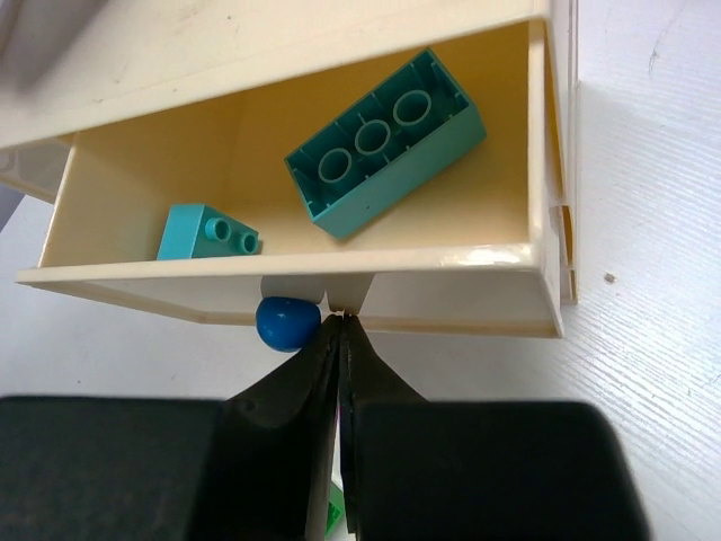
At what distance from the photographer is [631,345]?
26.1 centimetres

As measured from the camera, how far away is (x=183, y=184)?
0.682 feet

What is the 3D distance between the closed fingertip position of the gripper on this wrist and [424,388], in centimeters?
17.9

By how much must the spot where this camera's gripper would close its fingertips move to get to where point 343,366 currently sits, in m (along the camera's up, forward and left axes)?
(-0.004, -0.046, -0.002)

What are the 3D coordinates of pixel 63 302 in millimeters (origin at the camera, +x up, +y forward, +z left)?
(-31, 534, 364)

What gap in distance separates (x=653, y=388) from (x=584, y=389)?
0.119 ft

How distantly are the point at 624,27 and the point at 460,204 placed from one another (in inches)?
10.12

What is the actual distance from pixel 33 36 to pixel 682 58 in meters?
0.37

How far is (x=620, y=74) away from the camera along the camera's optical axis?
12.05 inches

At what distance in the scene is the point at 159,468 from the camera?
0.03m

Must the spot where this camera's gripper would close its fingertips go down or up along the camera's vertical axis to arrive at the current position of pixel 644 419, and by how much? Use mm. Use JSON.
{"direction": "down", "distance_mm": 64}

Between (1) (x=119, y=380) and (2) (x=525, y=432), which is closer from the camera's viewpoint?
(2) (x=525, y=432)

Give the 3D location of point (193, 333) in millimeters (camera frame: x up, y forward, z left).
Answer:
(-54, 423, 161)

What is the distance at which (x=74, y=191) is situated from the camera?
17.0 centimetres

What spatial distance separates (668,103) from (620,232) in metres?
0.09

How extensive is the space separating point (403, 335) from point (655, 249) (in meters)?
0.17

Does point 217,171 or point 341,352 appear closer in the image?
point 341,352

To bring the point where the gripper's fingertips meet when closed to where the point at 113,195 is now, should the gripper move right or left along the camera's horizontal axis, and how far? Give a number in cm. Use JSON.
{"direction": "left", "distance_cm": 9.7}

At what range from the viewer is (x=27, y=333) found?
0.55 meters

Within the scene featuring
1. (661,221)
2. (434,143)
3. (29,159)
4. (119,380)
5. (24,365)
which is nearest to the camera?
(434,143)

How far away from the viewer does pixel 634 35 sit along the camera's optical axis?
0.31m

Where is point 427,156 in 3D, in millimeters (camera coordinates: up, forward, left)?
(46, 167, -25)

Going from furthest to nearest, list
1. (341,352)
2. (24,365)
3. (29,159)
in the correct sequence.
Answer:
(24,365) → (29,159) → (341,352)

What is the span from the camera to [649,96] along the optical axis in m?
0.29

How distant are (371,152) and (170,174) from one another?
100 millimetres

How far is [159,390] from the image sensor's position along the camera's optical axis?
422 mm

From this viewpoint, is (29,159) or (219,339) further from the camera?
(219,339)
